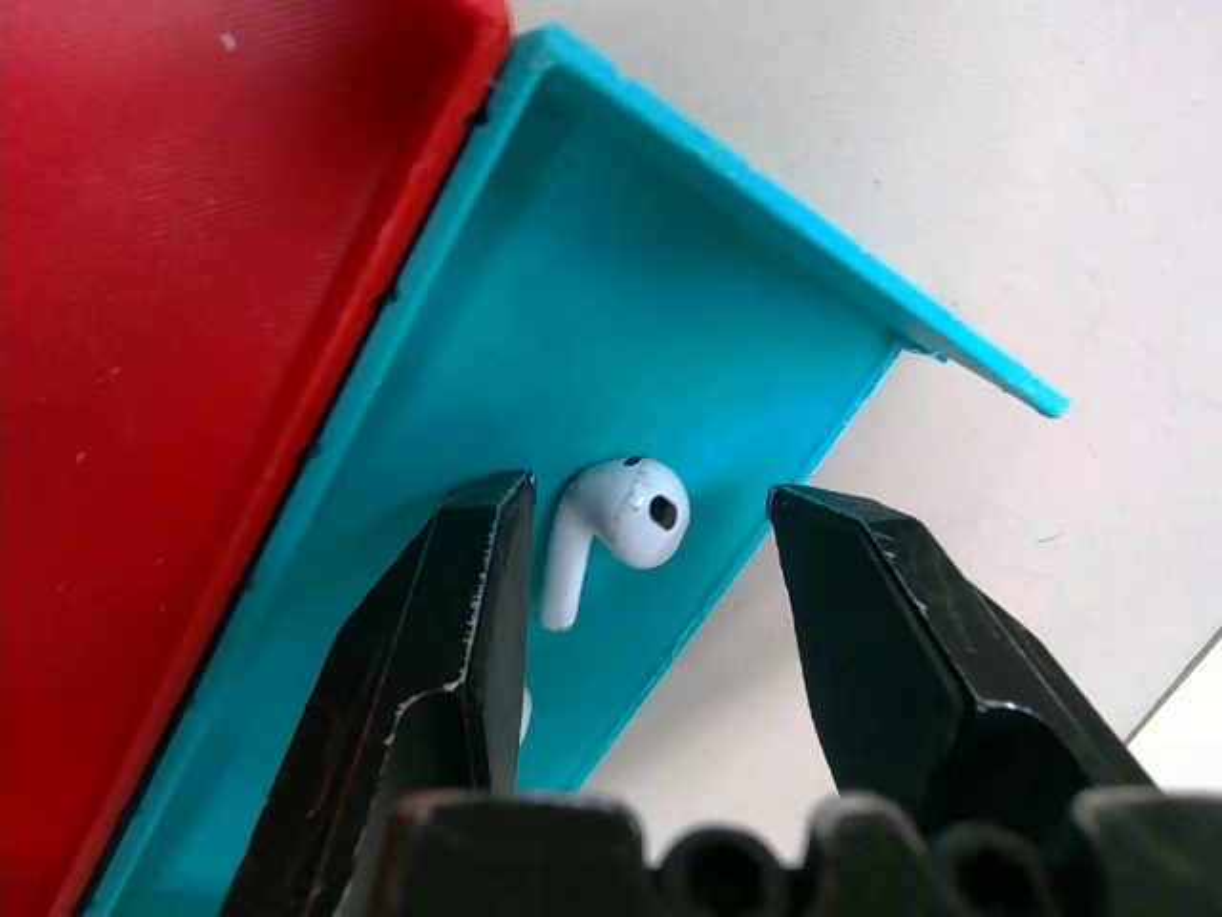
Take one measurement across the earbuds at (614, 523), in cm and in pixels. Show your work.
True size ~ 2.4 cm
Edges: (545, 571), (680, 478)
Size in the image = sqrt((680 - 545)**2 + (571 - 478)**2) = 164 px
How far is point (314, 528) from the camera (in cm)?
9.2
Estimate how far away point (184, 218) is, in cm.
7.7
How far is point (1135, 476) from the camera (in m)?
0.148
